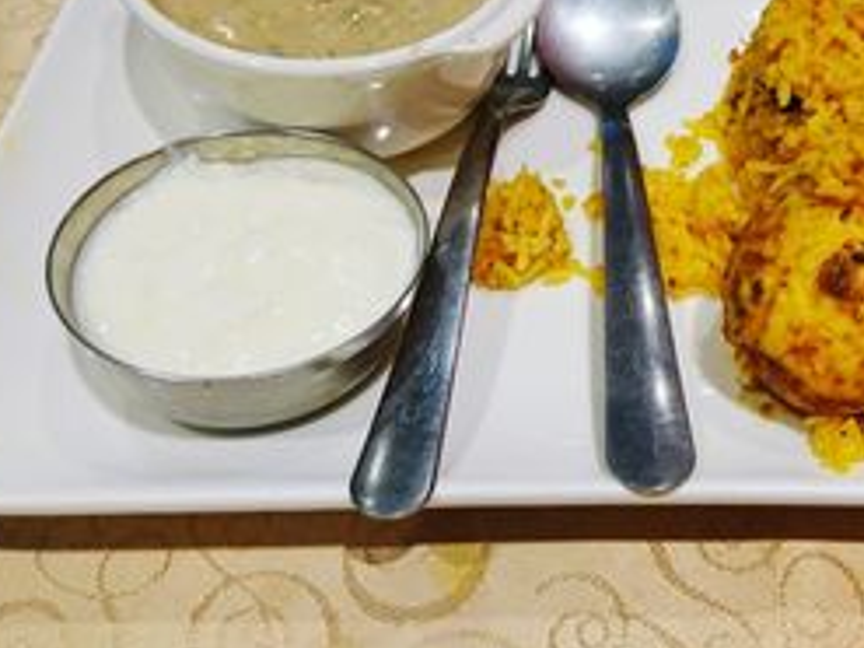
The small bowl of yogurt at column 239, row 274 is approximately ninety millimetres in width.
The camera is separated from the metal spoon at column 610, row 78 by four hundred ninety-one millimetres.
The white ceramic bowl at column 344, row 82 sits four hundred thirty-four millimetres from the camera.
